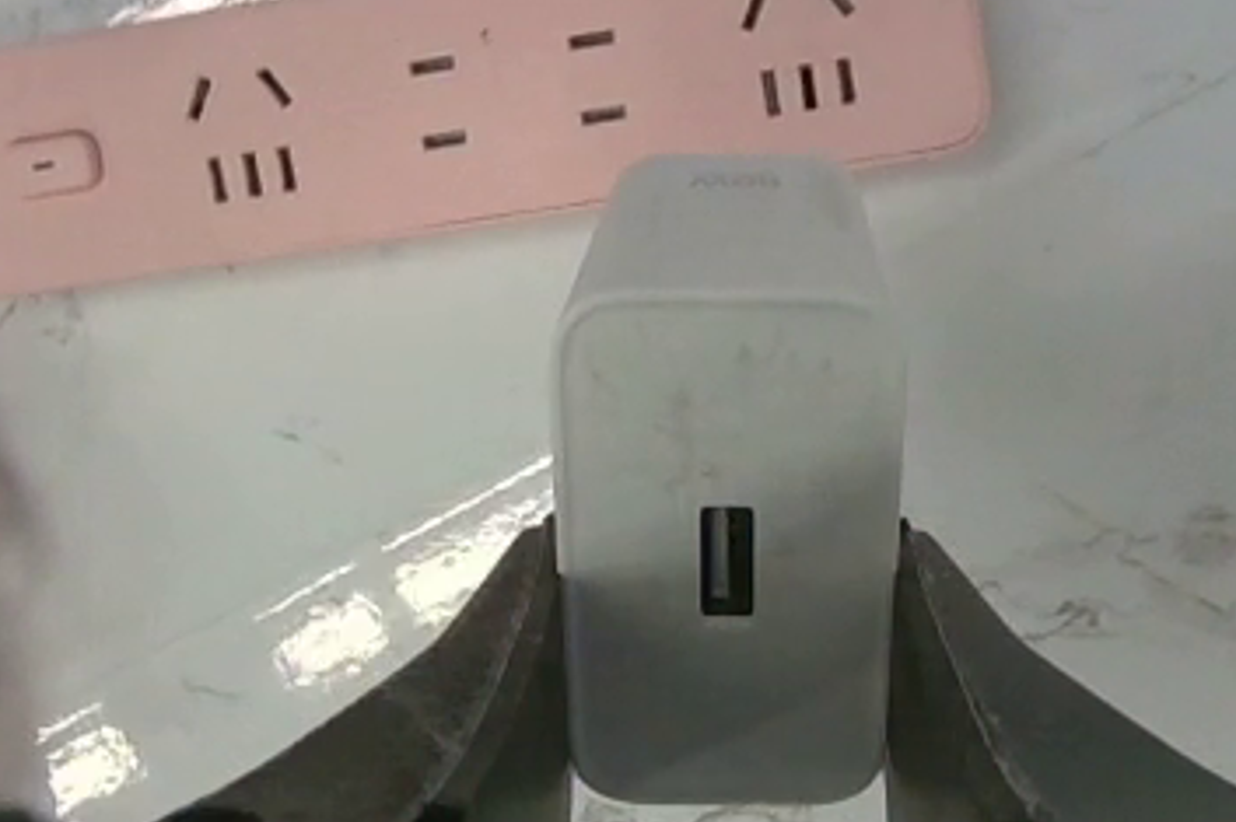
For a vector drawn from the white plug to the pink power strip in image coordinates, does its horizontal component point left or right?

left

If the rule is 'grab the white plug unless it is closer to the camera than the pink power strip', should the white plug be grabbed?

no

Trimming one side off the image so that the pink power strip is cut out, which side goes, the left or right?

left

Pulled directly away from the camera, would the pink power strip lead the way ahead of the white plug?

yes

